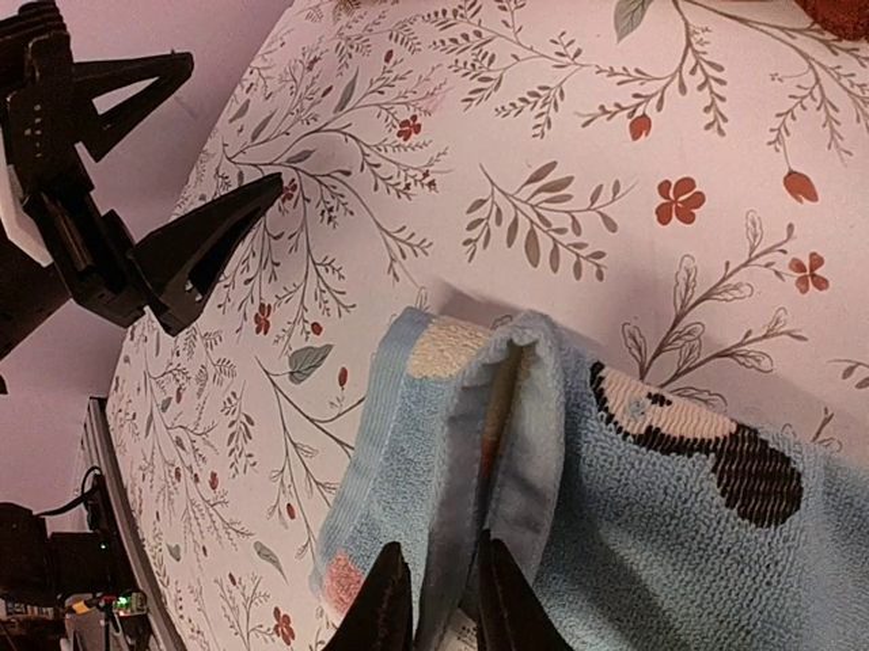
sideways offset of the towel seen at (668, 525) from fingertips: right: 5 cm
